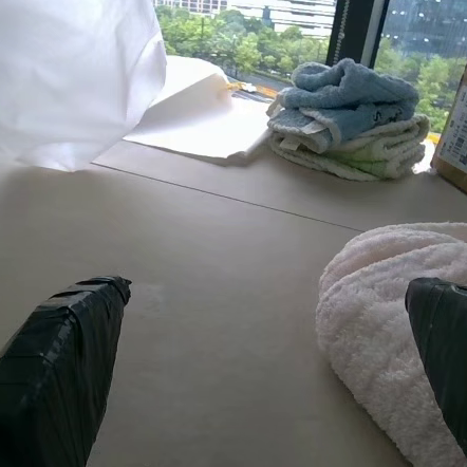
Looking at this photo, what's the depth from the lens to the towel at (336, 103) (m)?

Roughly 0.419 m.

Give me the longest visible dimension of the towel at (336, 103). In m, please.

Roughly 0.130 m.

